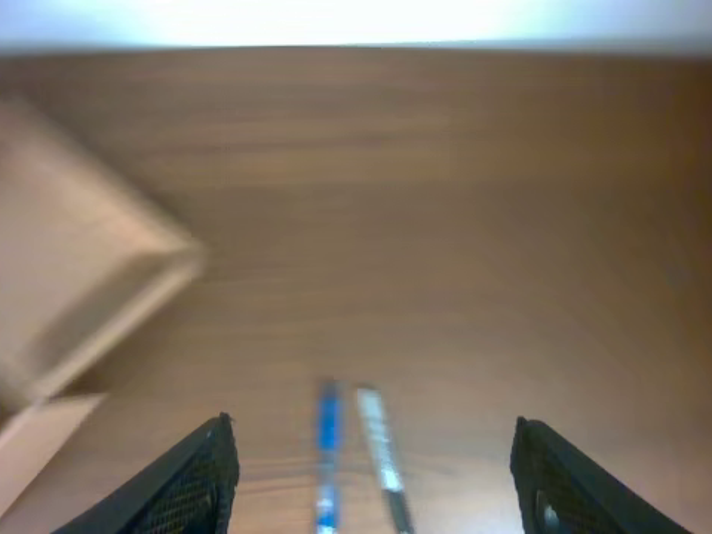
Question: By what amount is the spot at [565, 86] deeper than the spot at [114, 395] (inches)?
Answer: Approx. 3.2 in

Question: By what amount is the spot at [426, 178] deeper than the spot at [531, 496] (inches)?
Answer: Approx. 15.0 in

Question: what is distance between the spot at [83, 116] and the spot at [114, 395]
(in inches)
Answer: Approx. 10.2 in

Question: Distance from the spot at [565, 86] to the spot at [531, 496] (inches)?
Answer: Approx. 20.0 in

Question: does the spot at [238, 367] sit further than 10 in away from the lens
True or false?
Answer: True

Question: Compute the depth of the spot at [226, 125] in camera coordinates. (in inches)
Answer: Approx. 18.3 in

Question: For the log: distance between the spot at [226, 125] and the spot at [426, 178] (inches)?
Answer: Approx. 7.8 in

